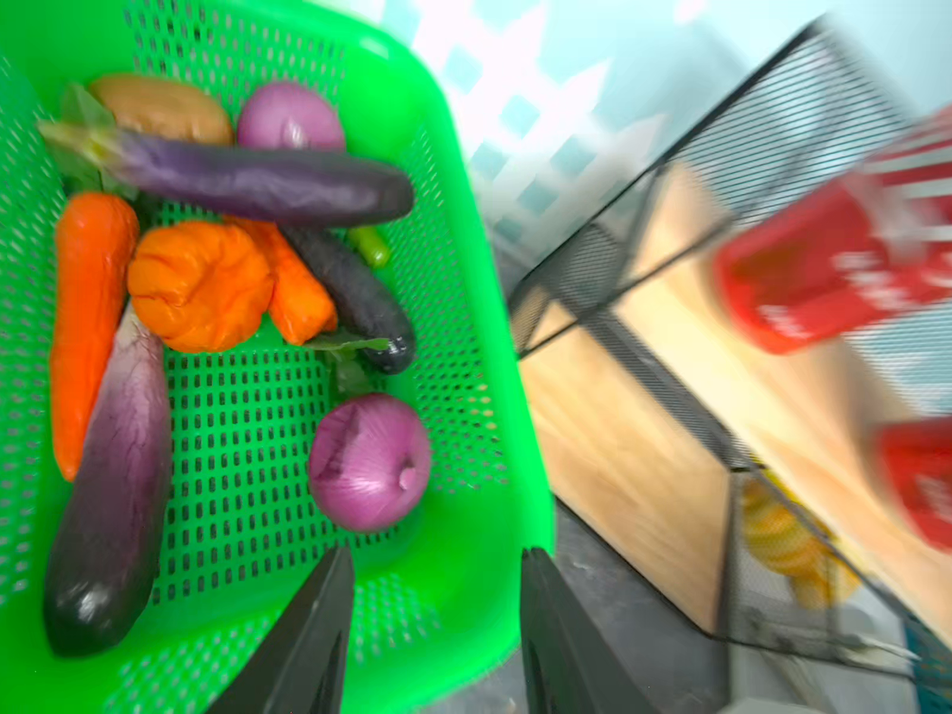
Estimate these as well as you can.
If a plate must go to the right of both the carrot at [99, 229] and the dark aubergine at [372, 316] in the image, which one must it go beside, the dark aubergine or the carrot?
the dark aubergine
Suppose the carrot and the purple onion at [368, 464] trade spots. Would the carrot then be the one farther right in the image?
yes
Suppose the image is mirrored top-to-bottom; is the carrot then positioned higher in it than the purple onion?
no
